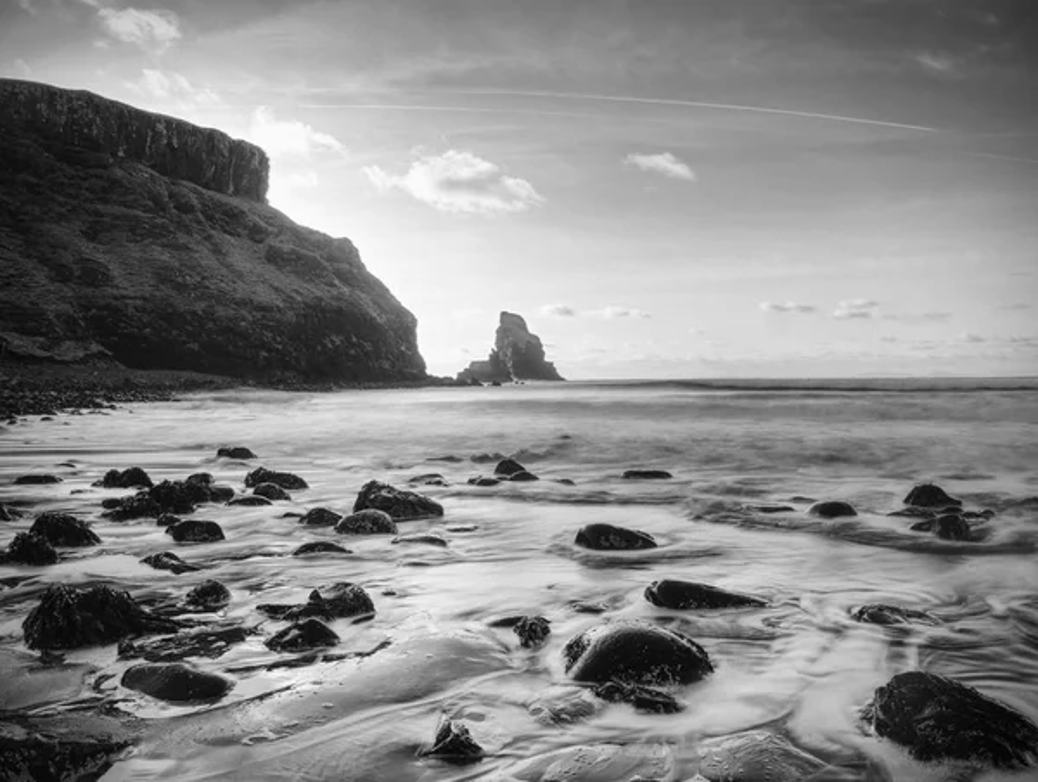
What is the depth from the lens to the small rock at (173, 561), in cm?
421.1
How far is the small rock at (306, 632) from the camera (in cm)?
287.1
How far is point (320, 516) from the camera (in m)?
5.785
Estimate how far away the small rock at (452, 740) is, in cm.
200.6
